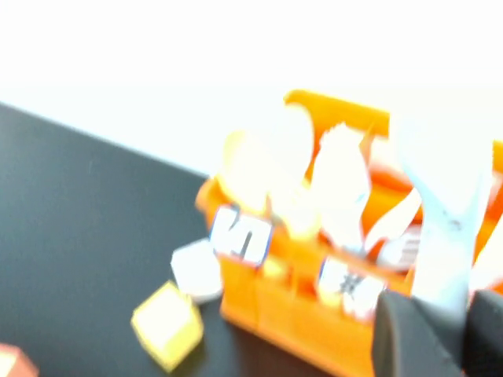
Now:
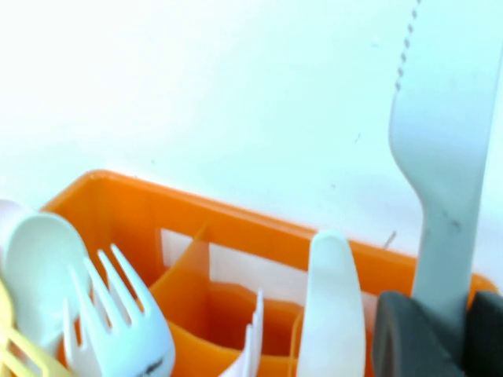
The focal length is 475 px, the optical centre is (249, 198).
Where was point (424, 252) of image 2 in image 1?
moved
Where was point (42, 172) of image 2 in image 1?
[240, 101]
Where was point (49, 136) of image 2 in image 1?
[249, 74]
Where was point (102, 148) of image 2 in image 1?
[289, 82]
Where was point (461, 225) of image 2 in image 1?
moved
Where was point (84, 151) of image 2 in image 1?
[274, 85]
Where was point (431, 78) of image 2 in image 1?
out of view
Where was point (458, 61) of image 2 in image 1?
out of view
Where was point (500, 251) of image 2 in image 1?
out of view
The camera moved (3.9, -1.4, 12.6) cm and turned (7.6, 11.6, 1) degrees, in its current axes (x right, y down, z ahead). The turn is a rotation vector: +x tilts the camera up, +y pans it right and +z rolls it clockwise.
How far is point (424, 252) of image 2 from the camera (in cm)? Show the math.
Match in image 1: it moved, so can't triangulate
Estimated depth ≈ 11.5 cm
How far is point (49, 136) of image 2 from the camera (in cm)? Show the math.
Match in image 1: (249, 74)
Lens distortion: small
Corrected for the turn = (249, 74) rotated by (-7.6, -11.6, -1) degrees = (151, 139)
Shift in x = 151 - 49 = 102 px
Pixels from centre = 151 - 249 = -98 px
Depth = (focal length * move right - pixels from centre * move ahead) / shift = (475 * 3.9 - (-98) * 12.6) / 102 = (1852.5 - (-1234.8)) / 102 = 3087.3 / 102 = 30.3 cm
